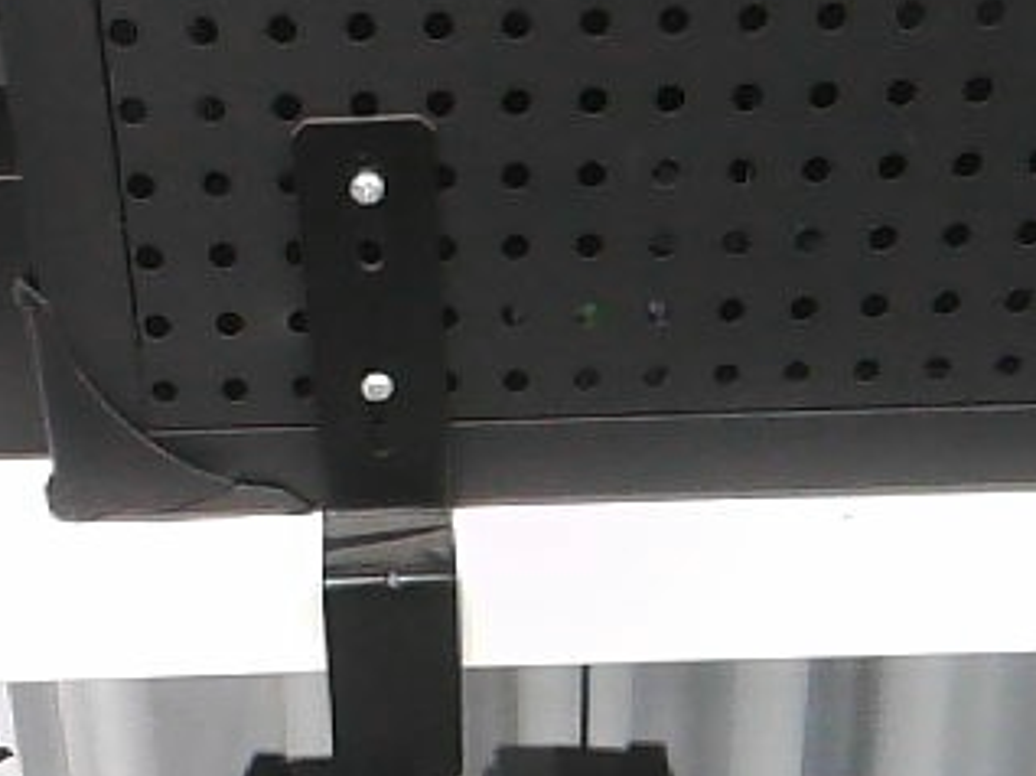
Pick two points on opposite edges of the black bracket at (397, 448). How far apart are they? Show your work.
Actual size ~ 2.8 cm
Opposite edges: (324, 453), (447, 446)
Size in pixels = sqrt((447 - 324)**2 + (453 - 446)**2) = 123 px
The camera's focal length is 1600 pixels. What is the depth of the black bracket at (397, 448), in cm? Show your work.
Distance from the camera = focal length * actual size / size in pixels = 1600 * 2.8 / 123 = 36.4 cm
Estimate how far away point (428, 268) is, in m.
0.35
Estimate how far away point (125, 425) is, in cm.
36.5
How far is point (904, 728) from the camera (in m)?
1.24
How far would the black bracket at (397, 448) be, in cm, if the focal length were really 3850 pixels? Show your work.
Distance from the camera = focal length * actual size / size in pixels = 3850 * 2.8 / 123 = 87.6 cm
